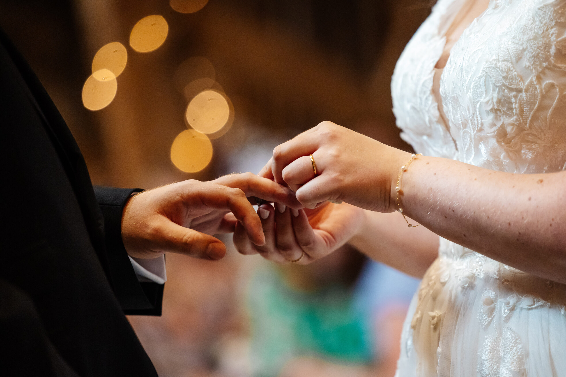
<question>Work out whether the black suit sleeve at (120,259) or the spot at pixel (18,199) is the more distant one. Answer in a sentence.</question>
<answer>Measured from the camera, the farther of the black suit sleeve at (120,259) and the spot at pixel (18,199) is the black suit sleeve at (120,259).</answer>
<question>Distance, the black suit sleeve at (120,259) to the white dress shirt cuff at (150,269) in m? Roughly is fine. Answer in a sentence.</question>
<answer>The distance from the black suit sleeve at (120,259) to the white dress shirt cuff at (150,269) is 0.06 metres.</answer>
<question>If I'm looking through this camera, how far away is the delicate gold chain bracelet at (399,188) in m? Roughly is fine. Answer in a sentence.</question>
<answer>The z-distance from the camera to the delicate gold chain bracelet at (399,188) is 0.36 metres.</answer>
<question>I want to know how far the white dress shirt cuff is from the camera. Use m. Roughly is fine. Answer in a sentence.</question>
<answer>By my estimate, the white dress shirt cuff is 0.47 metres from the camera.</answer>
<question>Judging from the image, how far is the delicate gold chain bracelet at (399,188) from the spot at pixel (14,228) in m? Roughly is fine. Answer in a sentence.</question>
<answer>The spot at pixel (14,228) lies at a distance from the delicate gold chain bracelet at (399,188) of about 0.29 metres.</answer>
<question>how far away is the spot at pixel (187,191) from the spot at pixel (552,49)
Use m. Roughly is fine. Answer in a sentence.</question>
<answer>Going straight from the spot at pixel (552,49) to the spot at pixel (187,191) covers 0.33 metres.</answer>
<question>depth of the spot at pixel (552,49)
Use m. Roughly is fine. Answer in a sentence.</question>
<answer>The z-distance from the camera to the spot at pixel (552,49) is 0.33 metres.</answer>
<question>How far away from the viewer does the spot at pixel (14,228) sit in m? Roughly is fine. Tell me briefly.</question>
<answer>The spot at pixel (14,228) sits 0.25 metres from the camera.</answer>
